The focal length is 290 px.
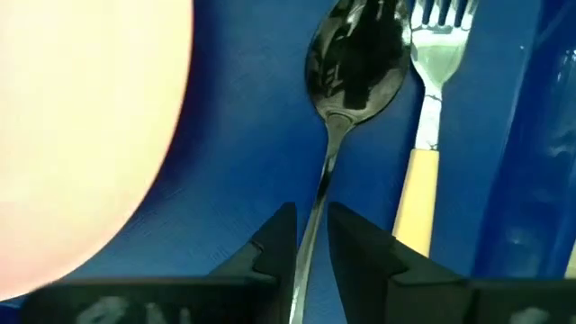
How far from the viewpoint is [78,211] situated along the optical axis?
132 mm

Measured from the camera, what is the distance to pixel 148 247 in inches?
5.81

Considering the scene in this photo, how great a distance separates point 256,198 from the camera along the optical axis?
5.53 inches

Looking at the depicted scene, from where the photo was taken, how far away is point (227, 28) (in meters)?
0.129

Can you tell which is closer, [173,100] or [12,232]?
[173,100]

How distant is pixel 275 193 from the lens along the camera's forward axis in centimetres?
14.0

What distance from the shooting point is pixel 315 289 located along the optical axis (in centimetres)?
14.7

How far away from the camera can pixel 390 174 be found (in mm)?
136

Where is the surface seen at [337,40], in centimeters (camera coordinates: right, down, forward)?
(2.0, -5.0, 11.8)

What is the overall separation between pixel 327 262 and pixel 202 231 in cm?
6.4

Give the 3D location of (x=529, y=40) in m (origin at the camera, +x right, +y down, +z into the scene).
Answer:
(0.101, -0.052, 0.121)

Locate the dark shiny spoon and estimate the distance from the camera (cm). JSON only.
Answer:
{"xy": [346, 90], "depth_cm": 12.2}

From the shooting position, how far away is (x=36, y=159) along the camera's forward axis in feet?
0.455

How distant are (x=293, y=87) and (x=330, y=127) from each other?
2.5 centimetres

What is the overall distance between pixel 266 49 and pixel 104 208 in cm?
10.0

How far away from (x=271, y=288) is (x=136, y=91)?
0.383 ft
